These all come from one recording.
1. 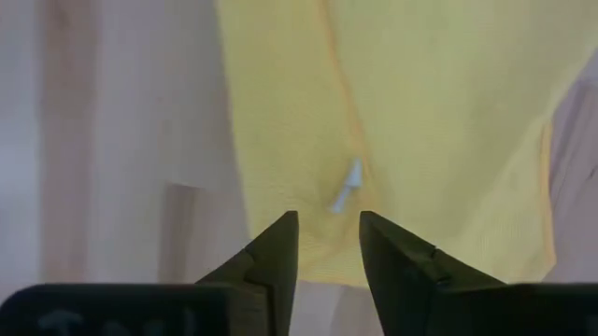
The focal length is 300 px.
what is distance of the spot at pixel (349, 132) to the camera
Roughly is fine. About 0.19 meters.
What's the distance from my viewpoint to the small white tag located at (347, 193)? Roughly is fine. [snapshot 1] About 0.20 meters.
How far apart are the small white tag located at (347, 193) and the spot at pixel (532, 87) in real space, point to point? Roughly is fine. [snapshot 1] About 0.13 meters.
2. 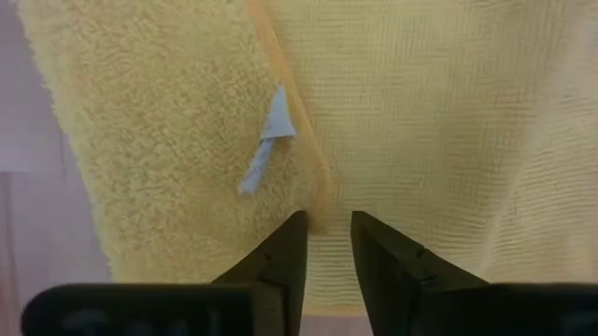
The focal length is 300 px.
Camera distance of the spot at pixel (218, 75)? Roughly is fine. About 0.11 meters.
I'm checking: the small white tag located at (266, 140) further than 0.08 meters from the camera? Yep.
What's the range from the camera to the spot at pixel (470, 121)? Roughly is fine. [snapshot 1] About 0.19 meters.
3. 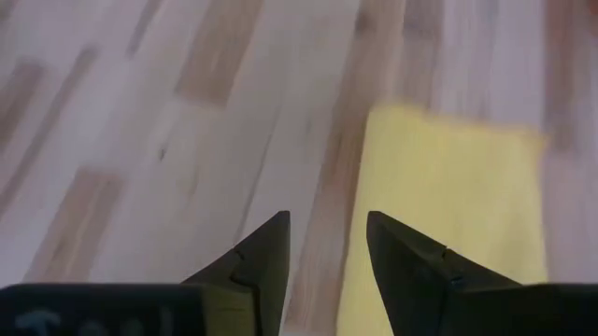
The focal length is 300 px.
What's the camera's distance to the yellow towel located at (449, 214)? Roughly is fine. About 0.23 meters.
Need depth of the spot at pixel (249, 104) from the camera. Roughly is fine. About 0.25 meters.
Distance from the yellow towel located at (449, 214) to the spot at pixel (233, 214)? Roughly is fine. About 0.16 meters.
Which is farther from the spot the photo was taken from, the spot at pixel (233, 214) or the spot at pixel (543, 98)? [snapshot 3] The spot at pixel (543, 98).
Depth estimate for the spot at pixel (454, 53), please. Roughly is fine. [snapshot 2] About 0.10 meters.
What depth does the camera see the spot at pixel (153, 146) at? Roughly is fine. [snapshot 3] About 0.23 meters.
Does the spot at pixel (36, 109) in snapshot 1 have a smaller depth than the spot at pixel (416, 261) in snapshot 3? Nope.
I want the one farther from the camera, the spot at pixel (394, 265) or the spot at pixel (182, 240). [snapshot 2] The spot at pixel (182, 240).
